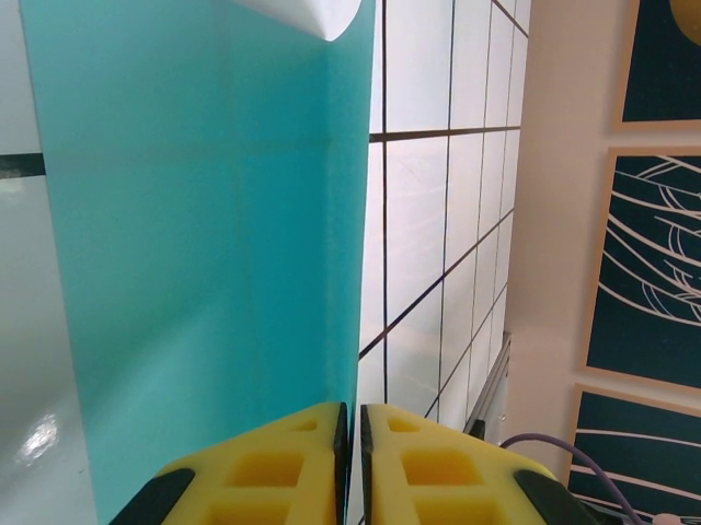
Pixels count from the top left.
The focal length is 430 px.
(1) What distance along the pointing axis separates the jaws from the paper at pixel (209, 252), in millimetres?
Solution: 38 millimetres along the approach axis.
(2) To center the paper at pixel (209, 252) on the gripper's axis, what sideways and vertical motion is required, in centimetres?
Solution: It's 3.9 centimetres left and 2.3 centimetres up in the gripper's frame.
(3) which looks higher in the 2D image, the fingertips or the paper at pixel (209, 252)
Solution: In the 2D image, the paper at pixel (209, 252) appears higher than the fingertips.
